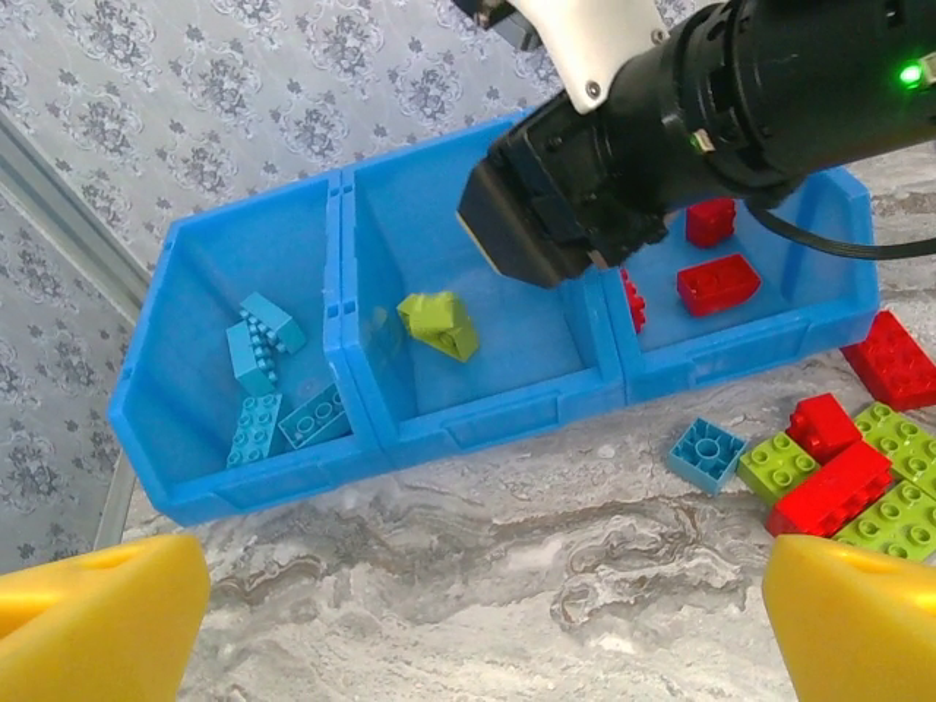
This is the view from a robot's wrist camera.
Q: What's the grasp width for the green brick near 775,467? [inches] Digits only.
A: 1.4
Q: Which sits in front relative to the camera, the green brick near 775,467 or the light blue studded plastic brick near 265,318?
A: green brick
